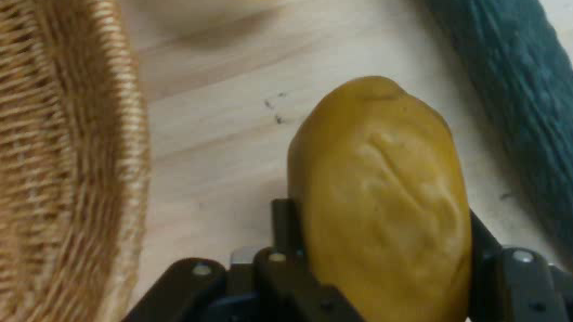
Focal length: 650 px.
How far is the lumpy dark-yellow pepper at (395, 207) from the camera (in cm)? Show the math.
True span ≈ 4.0 cm
Opposite edges: (303, 227), (466, 193)
Apparent span = sqrt((466 - 303)^2 + (227 - 193)^2) = 167 px
Distance = focal length * true span / apparent span = 650 * 4.0 / 167 = 15.6 cm
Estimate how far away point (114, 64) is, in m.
0.213
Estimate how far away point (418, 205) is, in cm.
15.1
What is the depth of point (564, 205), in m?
0.241
